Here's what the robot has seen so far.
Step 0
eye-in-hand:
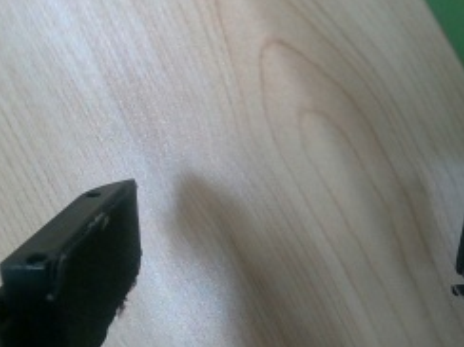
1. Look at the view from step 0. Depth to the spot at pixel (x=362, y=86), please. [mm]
112
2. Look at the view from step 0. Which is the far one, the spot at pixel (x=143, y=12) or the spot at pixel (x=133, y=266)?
spot at pixel (x=143, y=12)
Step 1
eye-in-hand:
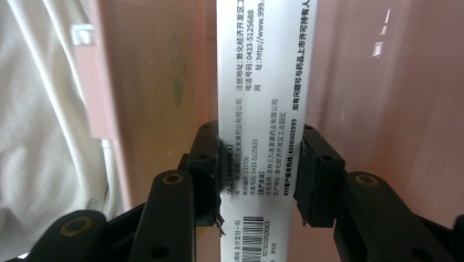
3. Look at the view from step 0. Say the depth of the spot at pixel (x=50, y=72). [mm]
126
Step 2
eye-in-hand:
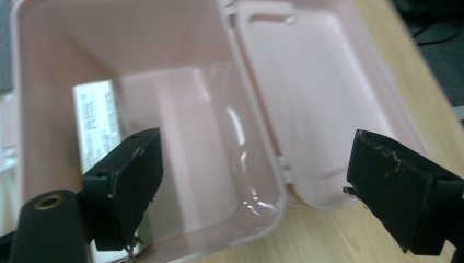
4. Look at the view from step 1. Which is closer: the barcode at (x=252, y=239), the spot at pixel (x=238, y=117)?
spot at pixel (x=238, y=117)
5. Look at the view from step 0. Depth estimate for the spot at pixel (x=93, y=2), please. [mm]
124
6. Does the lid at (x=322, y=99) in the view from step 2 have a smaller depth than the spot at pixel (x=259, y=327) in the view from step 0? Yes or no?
no
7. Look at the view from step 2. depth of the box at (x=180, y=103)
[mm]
306
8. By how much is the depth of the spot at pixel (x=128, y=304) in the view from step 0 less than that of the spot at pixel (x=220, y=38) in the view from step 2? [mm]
124
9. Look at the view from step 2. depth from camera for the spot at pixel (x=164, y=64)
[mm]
311
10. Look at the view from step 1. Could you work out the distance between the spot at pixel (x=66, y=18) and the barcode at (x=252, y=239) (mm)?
220
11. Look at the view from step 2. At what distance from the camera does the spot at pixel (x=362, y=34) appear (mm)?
376
